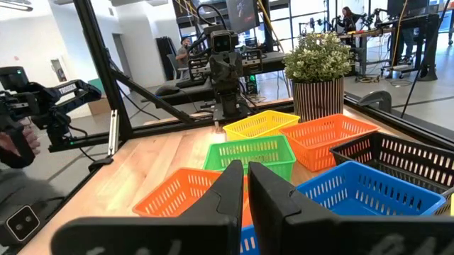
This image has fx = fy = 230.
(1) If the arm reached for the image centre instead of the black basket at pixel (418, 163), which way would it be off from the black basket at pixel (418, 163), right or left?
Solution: Left
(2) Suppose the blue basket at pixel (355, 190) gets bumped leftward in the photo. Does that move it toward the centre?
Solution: Yes
